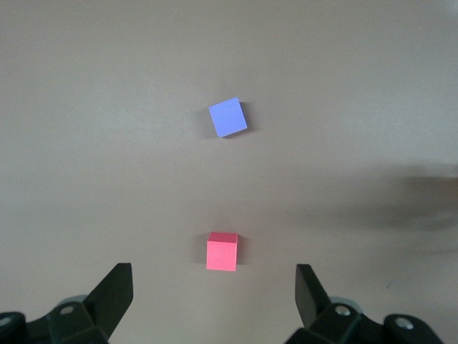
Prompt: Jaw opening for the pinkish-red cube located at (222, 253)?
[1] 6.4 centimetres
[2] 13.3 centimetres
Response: [1] 6.4 centimetres

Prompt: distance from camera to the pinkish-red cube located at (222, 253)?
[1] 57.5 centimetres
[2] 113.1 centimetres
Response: [1] 57.5 centimetres

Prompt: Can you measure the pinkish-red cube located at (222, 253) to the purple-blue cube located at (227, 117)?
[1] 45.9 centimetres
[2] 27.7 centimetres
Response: [2] 27.7 centimetres

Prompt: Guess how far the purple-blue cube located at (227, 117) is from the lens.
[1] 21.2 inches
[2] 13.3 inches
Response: [1] 21.2 inches

